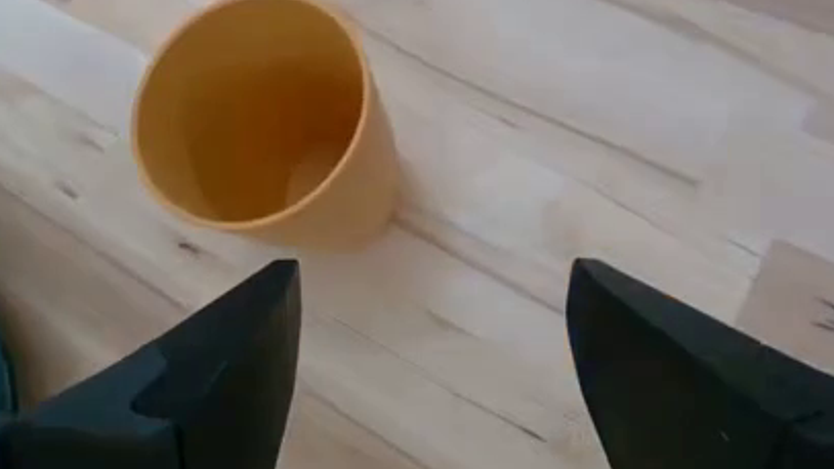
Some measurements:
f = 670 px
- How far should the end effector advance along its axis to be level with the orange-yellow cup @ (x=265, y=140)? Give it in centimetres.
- 17.3 cm
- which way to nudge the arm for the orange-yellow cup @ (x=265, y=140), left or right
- Left
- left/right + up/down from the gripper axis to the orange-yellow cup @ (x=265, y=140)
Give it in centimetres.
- Left by 5.8 cm / down by 2.7 cm
